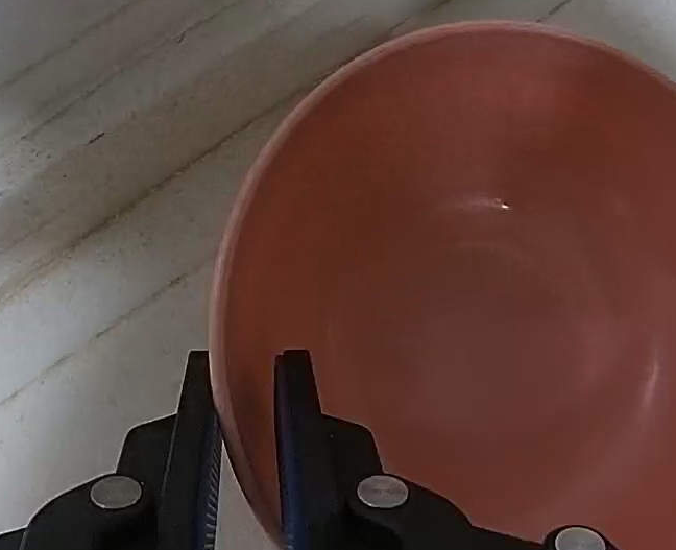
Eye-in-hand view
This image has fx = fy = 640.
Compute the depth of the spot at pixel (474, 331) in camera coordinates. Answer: 15.4 cm
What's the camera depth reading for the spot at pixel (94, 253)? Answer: 18.1 cm
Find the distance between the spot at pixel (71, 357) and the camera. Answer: 17.2 cm
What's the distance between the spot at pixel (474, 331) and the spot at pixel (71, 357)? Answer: 11.1 cm
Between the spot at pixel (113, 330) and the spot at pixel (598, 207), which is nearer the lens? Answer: the spot at pixel (598, 207)
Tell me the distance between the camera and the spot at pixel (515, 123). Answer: 14.1 cm
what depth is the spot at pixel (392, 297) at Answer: 15.0 cm
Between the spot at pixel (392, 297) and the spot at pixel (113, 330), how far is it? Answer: 8.2 cm
